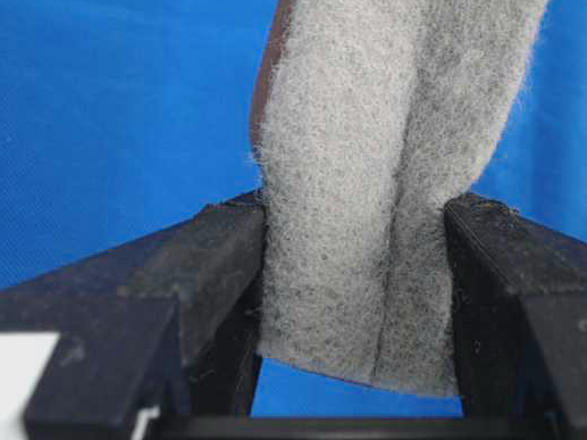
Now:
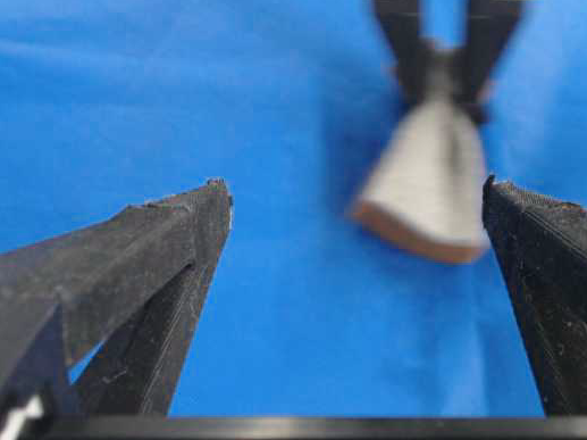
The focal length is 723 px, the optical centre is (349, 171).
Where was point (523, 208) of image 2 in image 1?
on the gripper
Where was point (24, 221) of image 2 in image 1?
[32, 232]
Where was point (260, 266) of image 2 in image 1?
hidden
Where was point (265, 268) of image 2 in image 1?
hidden
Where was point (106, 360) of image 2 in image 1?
on the gripper
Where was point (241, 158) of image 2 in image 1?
hidden
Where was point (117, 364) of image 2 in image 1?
on the gripper
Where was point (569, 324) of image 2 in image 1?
on the gripper
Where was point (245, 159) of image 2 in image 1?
hidden
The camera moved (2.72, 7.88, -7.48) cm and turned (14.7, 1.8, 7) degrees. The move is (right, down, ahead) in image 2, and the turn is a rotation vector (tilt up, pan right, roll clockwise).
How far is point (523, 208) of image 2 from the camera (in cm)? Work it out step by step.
Match in image 1: it moves with the camera, so can't triangulate
Depth by eye ≈ 13.7 cm
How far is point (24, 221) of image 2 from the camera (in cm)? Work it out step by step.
Match in image 1: (32, 232)
Lens distortion: small
Corrected for the turn = (32, 232) rotated by (-14.7, -1.8, -7) degrees = (5, 473)
Shift in y = 473 - 221 = 252 px
Pixels from centre = 473 - 171 = 302 px
Depth = (focal length × move down - pixels from centre × move ahead) / shift = (723 × 7.88 - 302 × (-7.48)) / 252 = (5697.24 - (-2258.96)) / 252 = 7956.2 / 252 = 31.6 cm
